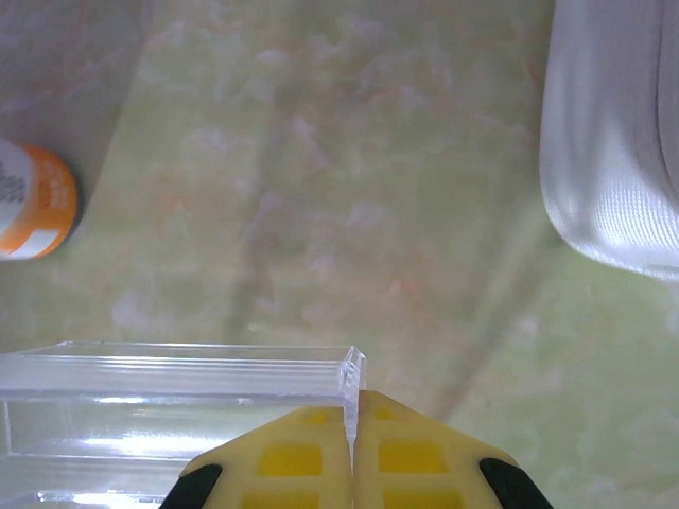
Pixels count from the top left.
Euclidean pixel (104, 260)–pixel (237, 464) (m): 0.17
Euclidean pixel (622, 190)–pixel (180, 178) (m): 0.17
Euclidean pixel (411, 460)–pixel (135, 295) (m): 0.17
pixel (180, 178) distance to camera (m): 0.19
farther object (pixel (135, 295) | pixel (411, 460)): pixel (135, 295)
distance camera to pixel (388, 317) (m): 0.17
